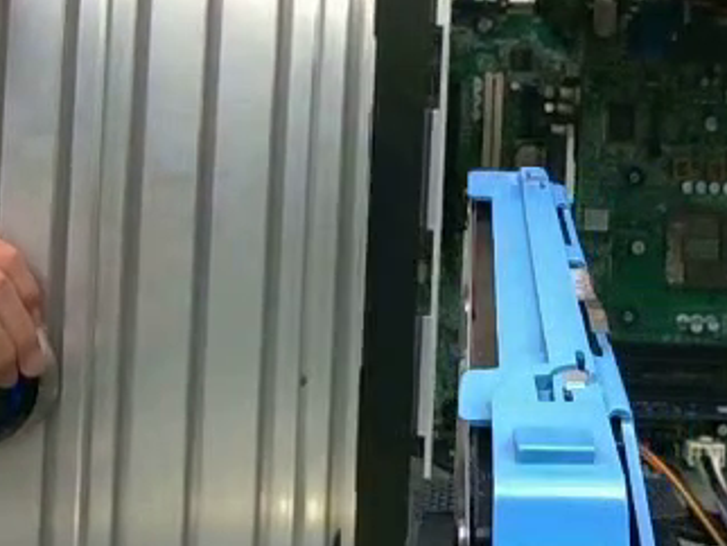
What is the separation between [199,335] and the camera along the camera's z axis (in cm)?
52.0

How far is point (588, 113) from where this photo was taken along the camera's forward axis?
1.523 feet

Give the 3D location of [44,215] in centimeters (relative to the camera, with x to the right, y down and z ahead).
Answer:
(-17.6, -3.3, 52.5)

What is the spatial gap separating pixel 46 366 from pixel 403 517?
0.854 feet

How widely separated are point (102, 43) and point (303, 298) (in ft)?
0.60

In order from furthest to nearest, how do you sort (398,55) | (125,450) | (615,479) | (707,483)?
(125,450), (707,483), (398,55), (615,479)

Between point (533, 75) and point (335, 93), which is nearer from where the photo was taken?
point (533, 75)

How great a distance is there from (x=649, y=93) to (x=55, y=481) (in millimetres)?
392

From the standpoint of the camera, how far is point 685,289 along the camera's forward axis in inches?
18.32

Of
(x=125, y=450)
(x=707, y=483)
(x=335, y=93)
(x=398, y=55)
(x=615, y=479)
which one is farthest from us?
(x=125, y=450)

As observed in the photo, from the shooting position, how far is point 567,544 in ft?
0.39

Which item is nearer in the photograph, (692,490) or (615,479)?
(615,479)

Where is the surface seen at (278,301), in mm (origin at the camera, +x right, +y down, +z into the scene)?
(-46, 15, 513)

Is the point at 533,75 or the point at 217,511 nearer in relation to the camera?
the point at 533,75

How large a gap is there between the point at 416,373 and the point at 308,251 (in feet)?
0.63

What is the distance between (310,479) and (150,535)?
9.5 cm

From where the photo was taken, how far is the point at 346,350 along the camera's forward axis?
0.51 m

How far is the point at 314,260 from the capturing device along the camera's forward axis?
0.51 m

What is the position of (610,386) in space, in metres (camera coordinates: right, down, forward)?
(0.042, 0.019, 0.150)

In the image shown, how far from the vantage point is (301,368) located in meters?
0.51

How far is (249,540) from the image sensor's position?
52.6 cm

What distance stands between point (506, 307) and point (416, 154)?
0.491 feet

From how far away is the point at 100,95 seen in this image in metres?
0.52
